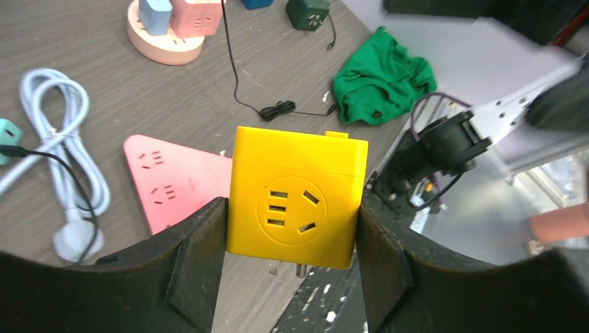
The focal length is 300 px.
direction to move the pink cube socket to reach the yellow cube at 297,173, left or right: right
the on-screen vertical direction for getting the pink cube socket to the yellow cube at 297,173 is down
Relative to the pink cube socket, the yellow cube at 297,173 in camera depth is closer.
